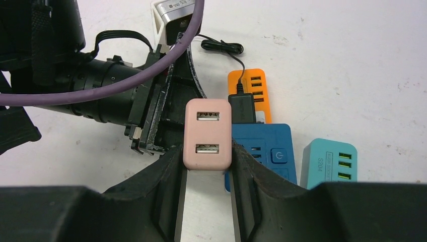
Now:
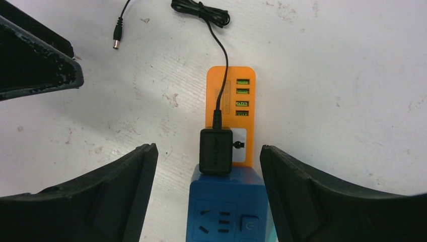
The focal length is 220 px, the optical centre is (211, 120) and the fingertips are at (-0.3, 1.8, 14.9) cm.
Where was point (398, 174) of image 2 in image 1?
[414, 142]
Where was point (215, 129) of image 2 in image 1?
[239, 94]
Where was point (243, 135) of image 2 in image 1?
[262, 116]
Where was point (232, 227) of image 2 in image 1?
[264, 159]
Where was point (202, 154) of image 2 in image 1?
[232, 113]
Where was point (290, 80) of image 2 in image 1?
[294, 81]
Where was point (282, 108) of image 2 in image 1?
[292, 101]
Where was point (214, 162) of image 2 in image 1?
[242, 118]
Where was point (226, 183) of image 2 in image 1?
[253, 124]
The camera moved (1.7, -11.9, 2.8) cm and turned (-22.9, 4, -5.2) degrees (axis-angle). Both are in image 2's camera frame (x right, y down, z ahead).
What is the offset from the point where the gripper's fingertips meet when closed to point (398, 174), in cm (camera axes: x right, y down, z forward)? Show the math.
Same point in image 1: (414, 142)
Lens distortion: small
Without the rotation = (414, 142) rotated by (22.9, -4, 5.2) degrees = (393, 71)
Shift in y = 71 - 174 = -103 px
Pixels from centre = 71 - 120 = -49 px
Depth = (focal length * move down - pixels from centre * move ahead) / shift = (220 * (-11.9) - (-49) * 2.8) / (-103) = (-2618 - (-137.2)) / (-103) = -2480.8 / (-103) = 24.1 cm
Right of the camera ≈ 20.8 cm
Down from the camera ≈ 6.0 cm
From the fingertips = (right, down, depth) - fingertips = (20.8, 6.0, 24.1) - (-0.3, 1.8, 14.9) = (21.1, 4.2, 9.2) cm
If I closed now, would that point be between the fingertips? no
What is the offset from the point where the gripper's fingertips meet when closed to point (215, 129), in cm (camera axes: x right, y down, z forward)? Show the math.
Same point in image 1: (239, 94)
Lens distortion: small
Without the rotation = (239, 94) rotated by (22.9, -4, 5.2) degrees = (233, -2)
Shift in y = -2 - 129 = -131 px
Pixels from centre = -2 - 120 = -122 px
Depth = (focal length * move down - pixels from centre * move ahead) / shift = (220 * (-11.9) - (-122) * 2.8) / (-131) = (-2618 - (-341.6)) / (-131) = -2276.4 / (-131) = 17.4 cm
Right of the camera = (x - centre x) * depth / focal length = (215 - 211) * 17.4 / 220 = 0.3 cm
Down from the camera = (y - centre y) * depth / focal length = (129 - 120) * 17.4 / 220 = 0.7 cm
From the fingertips = (right, down, depth) - fingertips = (0.3, 0.7, 17.4) - (-0.3, 1.8, 14.9) = (0.6, -1.1, 2.5) cm
If I closed now, would that point be between the fingertips? no
